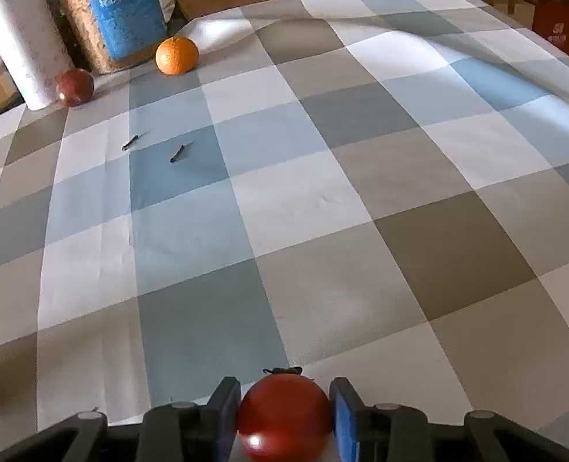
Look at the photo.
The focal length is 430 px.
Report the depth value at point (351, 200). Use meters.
~0.23 m
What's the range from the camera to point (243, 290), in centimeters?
~20 cm
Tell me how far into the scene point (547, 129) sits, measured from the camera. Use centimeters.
~25 cm
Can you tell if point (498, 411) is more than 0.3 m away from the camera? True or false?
false
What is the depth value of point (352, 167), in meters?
~0.25 m
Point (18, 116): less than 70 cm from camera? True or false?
true
